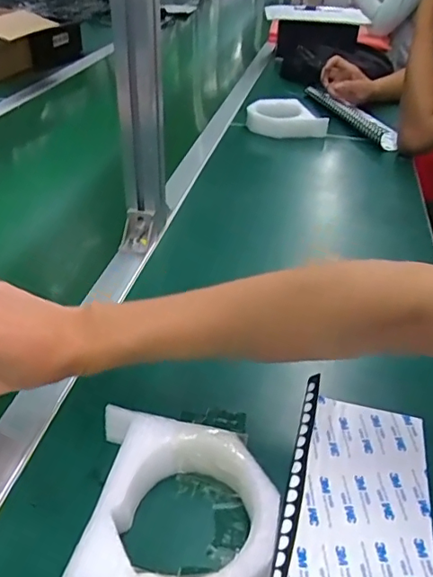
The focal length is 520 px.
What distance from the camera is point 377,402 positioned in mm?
463

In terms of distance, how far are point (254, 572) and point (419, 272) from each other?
0.213 m

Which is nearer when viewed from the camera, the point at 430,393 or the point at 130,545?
the point at 130,545

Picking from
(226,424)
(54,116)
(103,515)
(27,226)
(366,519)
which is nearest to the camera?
(103,515)

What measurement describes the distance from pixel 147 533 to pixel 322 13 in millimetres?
1319

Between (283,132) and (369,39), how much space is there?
0.715 meters

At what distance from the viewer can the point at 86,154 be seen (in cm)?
171.7

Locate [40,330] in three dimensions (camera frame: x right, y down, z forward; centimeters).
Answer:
(-12.8, 3.0, 38.7)

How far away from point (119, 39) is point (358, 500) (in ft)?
1.590

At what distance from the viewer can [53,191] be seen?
1.750 m

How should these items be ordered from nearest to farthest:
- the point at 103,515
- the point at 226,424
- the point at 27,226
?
the point at 103,515 < the point at 226,424 < the point at 27,226

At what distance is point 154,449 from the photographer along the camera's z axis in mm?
383

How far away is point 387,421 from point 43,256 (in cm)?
162.4

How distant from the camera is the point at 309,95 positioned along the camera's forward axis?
1.113 meters

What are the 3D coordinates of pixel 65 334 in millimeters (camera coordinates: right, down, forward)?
(-113, 34, 395)

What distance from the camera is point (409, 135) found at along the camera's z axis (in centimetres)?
86.5

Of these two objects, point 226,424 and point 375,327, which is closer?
point 375,327

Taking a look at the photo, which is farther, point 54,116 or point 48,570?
point 54,116

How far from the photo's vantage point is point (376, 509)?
1.276 ft

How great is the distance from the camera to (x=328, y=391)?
47.1 centimetres

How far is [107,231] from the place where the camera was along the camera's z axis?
1884 millimetres

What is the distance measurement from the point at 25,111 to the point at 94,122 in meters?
0.208

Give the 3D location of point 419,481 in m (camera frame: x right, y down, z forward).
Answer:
(0.155, 0.146, 0.406)
